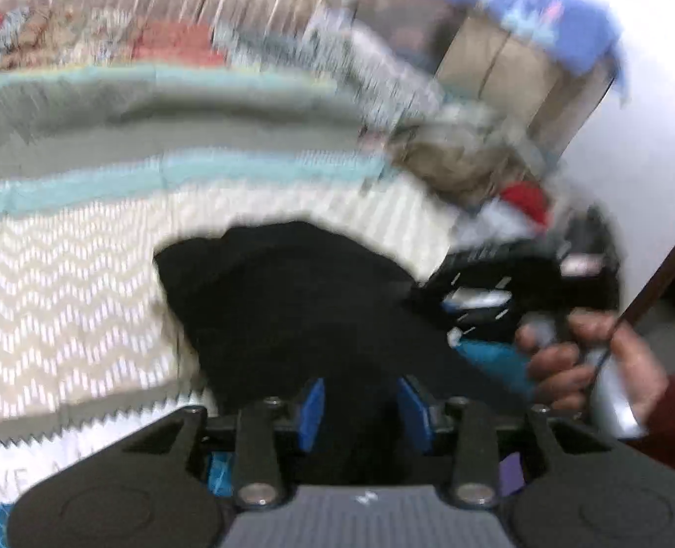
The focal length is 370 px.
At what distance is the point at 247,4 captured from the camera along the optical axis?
43.00 inches

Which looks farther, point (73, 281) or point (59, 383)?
point (73, 281)

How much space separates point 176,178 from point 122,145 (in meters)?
0.143

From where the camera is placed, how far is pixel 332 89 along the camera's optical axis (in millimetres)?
779

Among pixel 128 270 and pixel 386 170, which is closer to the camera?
pixel 128 270

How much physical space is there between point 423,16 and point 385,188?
81.6 centimetres

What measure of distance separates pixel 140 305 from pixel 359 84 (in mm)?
870

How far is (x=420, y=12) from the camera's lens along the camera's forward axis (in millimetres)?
984

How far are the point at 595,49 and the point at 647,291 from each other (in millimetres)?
1323

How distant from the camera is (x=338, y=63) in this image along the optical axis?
1.007 m

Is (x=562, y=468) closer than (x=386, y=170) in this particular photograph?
Yes

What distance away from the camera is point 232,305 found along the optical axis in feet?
0.722

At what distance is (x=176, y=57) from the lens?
655mm

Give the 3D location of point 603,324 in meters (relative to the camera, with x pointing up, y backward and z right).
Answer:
(-0.035, -0.221, 0.198)

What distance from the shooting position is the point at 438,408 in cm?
10.0

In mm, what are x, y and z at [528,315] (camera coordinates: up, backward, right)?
(-31, -258, 148)

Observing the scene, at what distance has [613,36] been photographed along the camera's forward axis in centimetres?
54.3

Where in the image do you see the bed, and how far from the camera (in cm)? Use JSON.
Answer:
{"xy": [62, 295], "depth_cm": 26.2}

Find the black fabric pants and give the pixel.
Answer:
(284, 305)
